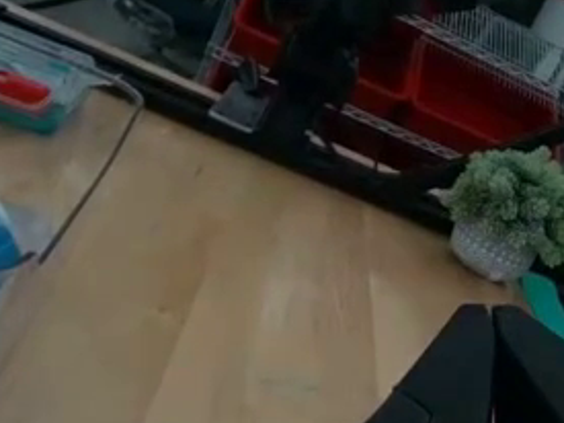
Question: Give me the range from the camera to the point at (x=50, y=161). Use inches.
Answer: 21.4 inches

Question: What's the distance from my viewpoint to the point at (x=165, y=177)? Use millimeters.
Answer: 602 millimeters

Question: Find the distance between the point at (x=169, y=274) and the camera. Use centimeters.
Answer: 46.7 centimeters

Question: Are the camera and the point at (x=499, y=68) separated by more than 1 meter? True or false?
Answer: True

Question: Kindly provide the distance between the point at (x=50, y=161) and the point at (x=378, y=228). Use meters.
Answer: 0.317 meters

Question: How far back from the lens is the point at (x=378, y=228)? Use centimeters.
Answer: 69.9 centimeters

